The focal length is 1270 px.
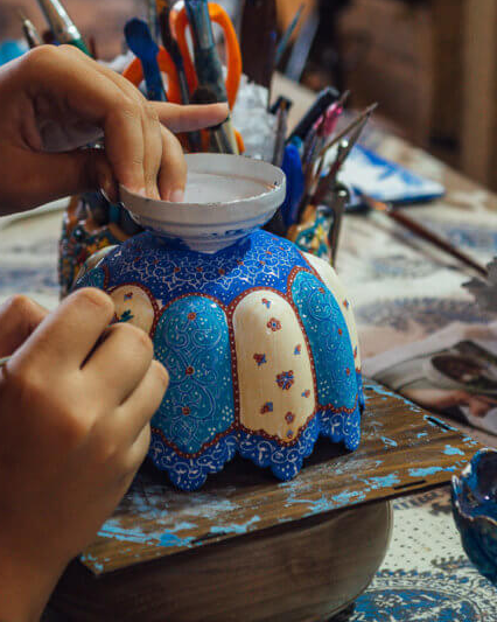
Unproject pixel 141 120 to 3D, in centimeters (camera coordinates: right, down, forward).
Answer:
(-8, -14, 94)

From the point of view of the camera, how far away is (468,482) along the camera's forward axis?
81 cm

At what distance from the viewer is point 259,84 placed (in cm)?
118

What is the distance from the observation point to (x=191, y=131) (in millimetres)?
1024

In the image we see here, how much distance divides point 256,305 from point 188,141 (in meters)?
0.23

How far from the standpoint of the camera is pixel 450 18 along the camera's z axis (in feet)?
10.1

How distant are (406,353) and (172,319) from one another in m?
0.45

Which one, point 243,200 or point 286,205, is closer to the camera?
point 243,200

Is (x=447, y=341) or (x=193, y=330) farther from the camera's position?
(x=447, y=341)

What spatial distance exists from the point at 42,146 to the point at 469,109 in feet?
7.14

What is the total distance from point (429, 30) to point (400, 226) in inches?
64.7

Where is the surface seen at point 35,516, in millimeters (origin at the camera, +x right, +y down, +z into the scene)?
(-115, 110, 686)

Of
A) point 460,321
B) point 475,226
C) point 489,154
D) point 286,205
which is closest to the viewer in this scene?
point 286,205

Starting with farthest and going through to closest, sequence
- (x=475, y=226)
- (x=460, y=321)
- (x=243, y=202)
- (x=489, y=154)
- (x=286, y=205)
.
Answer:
(x=489, y=154)
(x=475, y=226)
(x=460, y=321)
(x=286, y=205)
(x=243, y=202)

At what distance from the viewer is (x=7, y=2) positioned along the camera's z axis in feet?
7.99

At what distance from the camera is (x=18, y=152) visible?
3.30 ft

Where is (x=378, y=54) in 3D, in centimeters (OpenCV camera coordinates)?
(37, -73, 364)

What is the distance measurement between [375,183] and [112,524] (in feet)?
3.21

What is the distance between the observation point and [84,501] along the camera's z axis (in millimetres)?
699

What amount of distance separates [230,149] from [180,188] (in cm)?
12

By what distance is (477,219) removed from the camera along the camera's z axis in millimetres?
1613

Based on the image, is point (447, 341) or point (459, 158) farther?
point (459, 158)

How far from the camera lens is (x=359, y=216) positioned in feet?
5.37
